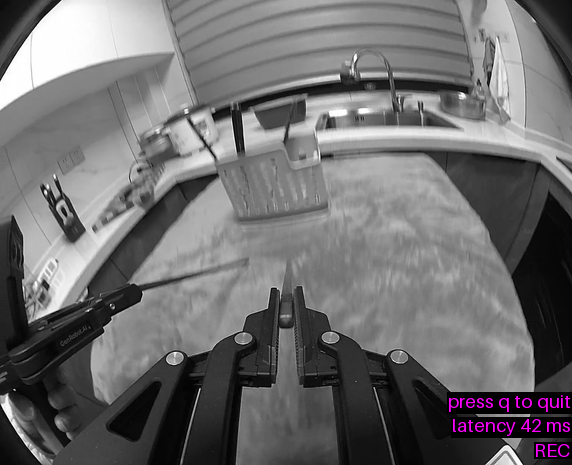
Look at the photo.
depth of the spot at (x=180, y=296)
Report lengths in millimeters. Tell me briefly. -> Close to 325 mm.
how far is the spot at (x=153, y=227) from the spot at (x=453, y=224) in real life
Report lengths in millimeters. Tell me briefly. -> Straight line: 868 mm.
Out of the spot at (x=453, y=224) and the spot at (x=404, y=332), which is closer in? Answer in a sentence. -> The spot at (x=404, y=332) is closest.
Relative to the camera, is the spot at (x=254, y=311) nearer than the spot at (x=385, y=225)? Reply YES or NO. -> YES
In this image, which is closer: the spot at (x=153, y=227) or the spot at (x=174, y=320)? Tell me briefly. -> The spot at (x=174, y=320), it seems.
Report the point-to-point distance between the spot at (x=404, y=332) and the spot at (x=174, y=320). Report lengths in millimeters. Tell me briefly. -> Somewhere around 311 mm.
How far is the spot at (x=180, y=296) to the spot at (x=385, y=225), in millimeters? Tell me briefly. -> Around 348 mm, point to point.
